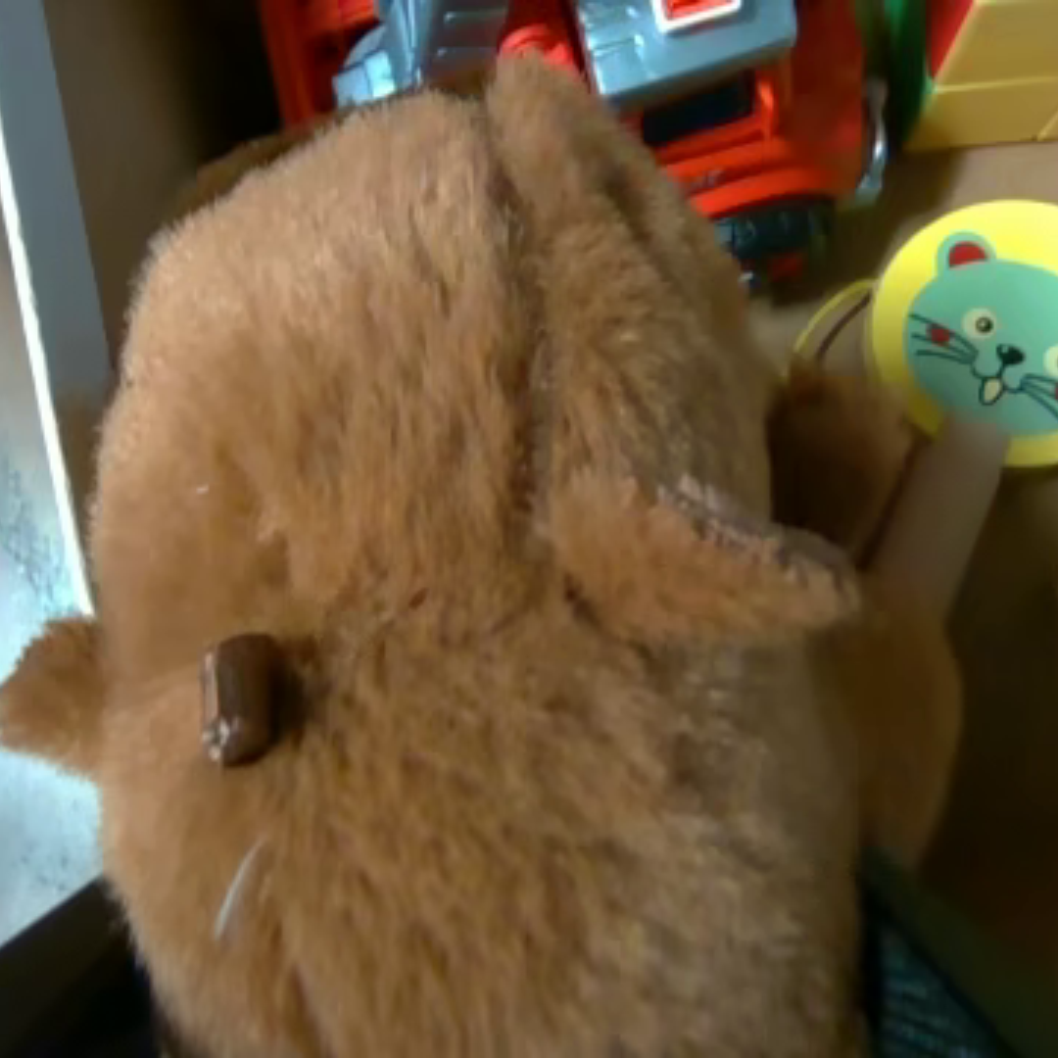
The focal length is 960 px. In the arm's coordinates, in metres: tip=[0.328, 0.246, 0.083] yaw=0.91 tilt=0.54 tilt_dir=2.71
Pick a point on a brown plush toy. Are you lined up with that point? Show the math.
Brown plush toy: pixel (504, 715)
Spot straight below the gripper: (515, 874)
Offset right in the image ≈ 0.003 m
Offset up in the image ≈ 0.019 m
Image right, in the arm's axes = (cos(yaw), sin(yaw)) = (cos(0.91), sin(0.91)) = (0.614, 0.790)
Image up, in the arm's axes = (-sin(yaw), cos(yaw)) = (-0.790, 0.614)
Move = offset right × image right + offset up × image up = 0.003 × (0.614, 0.790) + 0.019 × (-0.790, 0.614) = (-0.013, 0.014) m
Target = tip + move = (0.328, 0.246) + (-0.013, 0.014) = (0.315, 0.260) m
Distance to move = √((-0.013)² + 0.014²) = 0.019 m
Lined up (within 0.02 m)? 0.019 < 0.02, so yes
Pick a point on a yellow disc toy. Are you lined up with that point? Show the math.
Yellow disc toy: pixel (1018, 312)
Spot straight below the gripper: (515, 874)
Offset right in the image ≈ 0.078 m
Offset up in the image ≈ 0.080 m
Image right, in the arm's axes = (cos(yaw), sin(yaw)) = (cos(0.91), sin(0.91)) = (0.614, 0.790)
Image up, in the arm's axes = (-sin(yaw), cos(yaw)) = (-0.790, 0.614)
Move = offset right × image right + offset up × image up = 0.078 × (0.614, 0.790) + 0.080 × (-0.790, 0.614) = (-0.015, 0.111) m
Target = tip + move = (0.328, 0.246) + (-0.015, 0.111) = (0.313, 0.357) m
Distance to move = √((-0.015)² + 0.111²) = 0.112 m
Lined up (within 0.02 m)? 0.112 ≥ 0.02, so no
